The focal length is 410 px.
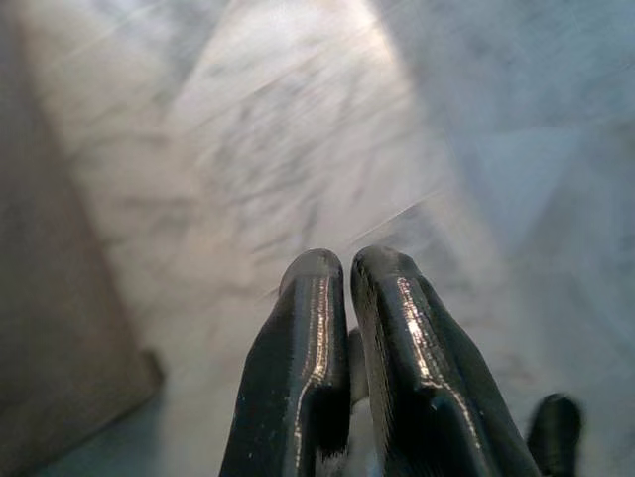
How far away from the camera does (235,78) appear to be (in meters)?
0.731

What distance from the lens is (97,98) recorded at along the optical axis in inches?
32.40

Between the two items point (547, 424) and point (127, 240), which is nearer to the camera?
point (547, 424)

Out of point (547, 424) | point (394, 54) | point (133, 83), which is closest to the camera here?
point (547, 424)

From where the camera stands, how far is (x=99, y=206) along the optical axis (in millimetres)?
798

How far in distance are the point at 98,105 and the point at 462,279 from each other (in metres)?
0.785

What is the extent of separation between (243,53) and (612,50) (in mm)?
757

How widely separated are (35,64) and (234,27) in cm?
45.0

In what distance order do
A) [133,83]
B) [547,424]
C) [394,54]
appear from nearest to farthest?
[547,424] → [394,54] → [133,83]

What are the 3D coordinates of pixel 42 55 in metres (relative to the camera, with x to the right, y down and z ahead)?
(-0.588, -0.384, 0.841)

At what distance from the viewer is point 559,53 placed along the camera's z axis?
82.6 centimetres

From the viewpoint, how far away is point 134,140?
0.790m

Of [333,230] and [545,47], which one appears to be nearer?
[333,230]

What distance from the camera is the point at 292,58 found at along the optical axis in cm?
72.3

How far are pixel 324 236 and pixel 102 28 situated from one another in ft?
2.138

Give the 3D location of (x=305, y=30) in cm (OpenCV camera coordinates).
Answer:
(-3.0, -37.7, 72.9)

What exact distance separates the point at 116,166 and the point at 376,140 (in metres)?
0.513

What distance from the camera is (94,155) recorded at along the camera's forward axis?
81.5cm

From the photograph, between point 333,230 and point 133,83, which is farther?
point 133,83

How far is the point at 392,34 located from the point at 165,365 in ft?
2.311

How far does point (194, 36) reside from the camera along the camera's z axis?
2.522ft

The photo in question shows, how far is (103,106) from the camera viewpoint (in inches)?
32.23

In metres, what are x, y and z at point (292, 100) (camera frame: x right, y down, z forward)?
(-0.052, -0.242, 0.712)
